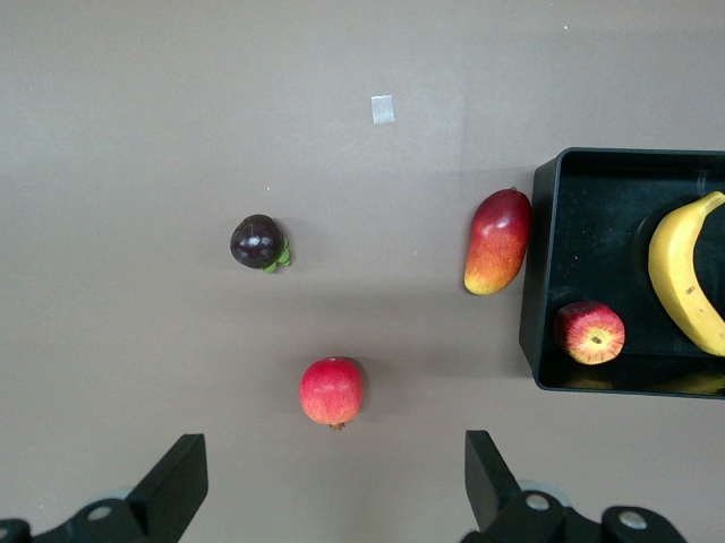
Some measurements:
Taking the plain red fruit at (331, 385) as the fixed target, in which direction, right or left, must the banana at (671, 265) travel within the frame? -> left
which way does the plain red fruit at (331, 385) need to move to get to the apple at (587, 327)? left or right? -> right
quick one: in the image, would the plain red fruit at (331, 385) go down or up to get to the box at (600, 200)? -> up
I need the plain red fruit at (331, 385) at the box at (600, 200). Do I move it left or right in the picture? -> right
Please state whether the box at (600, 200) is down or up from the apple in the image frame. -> up
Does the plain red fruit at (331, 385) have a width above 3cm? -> yes
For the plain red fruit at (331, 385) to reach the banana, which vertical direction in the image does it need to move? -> up
